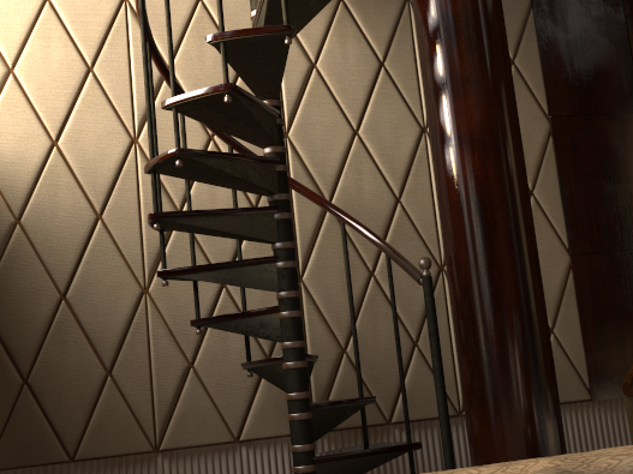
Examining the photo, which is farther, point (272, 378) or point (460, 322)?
point (272, 378)

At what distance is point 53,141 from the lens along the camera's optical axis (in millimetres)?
4060

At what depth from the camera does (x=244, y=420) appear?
4.09m

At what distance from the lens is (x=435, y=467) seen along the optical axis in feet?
14.0

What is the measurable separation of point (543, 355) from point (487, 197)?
533mm

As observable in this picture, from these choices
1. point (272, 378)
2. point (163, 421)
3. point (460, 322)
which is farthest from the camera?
point (163, 421)

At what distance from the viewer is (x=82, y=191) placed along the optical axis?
160 inches

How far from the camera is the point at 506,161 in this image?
348 centimetres

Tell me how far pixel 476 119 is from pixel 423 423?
137cm

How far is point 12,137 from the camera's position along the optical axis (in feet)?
13.2

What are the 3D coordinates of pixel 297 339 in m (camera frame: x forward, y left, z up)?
(3.58, 0.06, -0.34)

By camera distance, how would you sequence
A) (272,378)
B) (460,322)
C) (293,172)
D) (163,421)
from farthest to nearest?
(293,172) > (163,421) > (272,378) > (460,322)

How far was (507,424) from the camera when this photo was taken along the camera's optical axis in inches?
132

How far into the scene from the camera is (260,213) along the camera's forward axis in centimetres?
361

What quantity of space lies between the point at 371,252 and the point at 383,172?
341 millimetres

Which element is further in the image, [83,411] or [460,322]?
[83,411]

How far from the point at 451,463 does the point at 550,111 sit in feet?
5.94

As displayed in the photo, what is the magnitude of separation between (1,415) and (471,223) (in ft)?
5.91

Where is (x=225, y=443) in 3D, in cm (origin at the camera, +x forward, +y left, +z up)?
(405, 34, -77)

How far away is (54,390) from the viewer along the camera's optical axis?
391 centimetres

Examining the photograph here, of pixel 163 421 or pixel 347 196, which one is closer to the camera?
pixel 163 421

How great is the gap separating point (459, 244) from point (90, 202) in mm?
1455

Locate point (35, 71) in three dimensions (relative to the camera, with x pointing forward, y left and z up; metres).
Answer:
(4.07, 1.08, 0.64)
